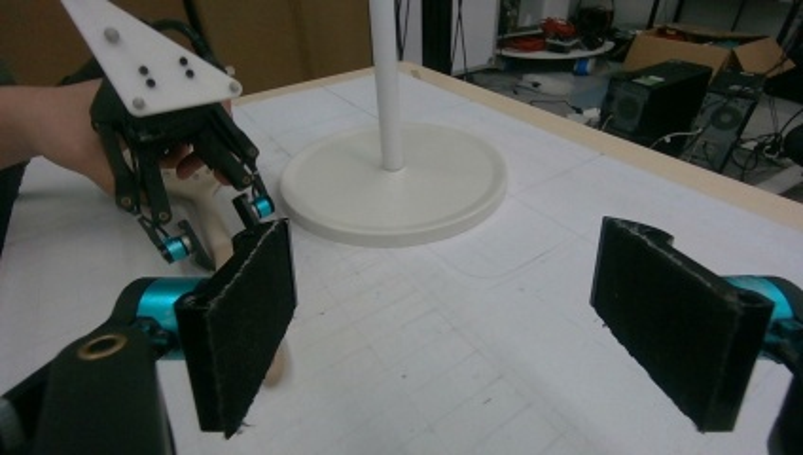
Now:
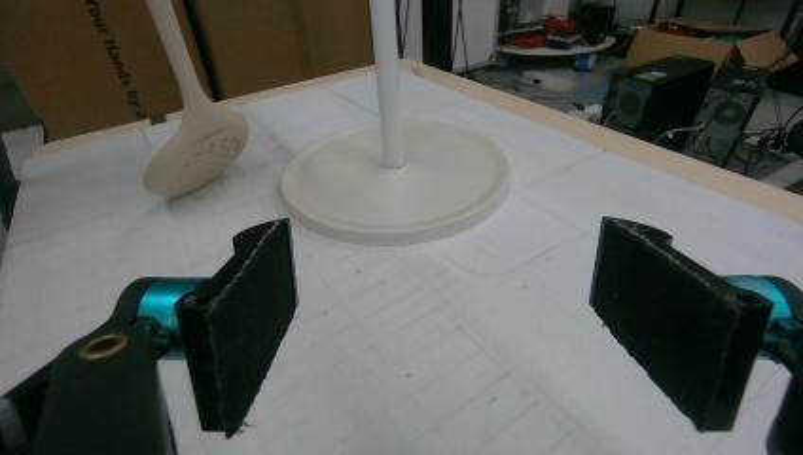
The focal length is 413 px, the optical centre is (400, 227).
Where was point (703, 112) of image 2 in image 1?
[700, 117]
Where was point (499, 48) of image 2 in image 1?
[498, 51]
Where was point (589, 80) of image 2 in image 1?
[588, 84]
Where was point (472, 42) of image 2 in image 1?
[471, 45]
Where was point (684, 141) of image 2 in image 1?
[682, 145]
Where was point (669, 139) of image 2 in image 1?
[666, 143]
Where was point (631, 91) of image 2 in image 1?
[629, 96]
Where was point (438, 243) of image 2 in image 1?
[435, 245]
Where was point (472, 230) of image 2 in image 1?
[469, 232]
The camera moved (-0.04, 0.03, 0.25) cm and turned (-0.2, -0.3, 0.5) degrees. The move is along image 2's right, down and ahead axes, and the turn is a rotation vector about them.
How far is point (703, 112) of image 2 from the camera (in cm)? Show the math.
Match in image 1: (700, 117)
Lens distortion: small
With the camera's turn undone = (700, 117) rotated by (0.2, 0.3, -0.5) degrees = (703, 112)
Shift in x = 703 - 703 = 0 px, too small to triangulate
Depth ≈ 143.2 cm
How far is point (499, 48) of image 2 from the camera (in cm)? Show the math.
Match in image 1: (498, 51)
Lens distortion: small
With the camera's turn undone = (498, 51) rotated by (0.2, 0.3, -0.5) degrees = (499, 48)
Shift in x = 499 - 499 = 0 px, too small to triangulate
Depth ≈ 273.1 cm
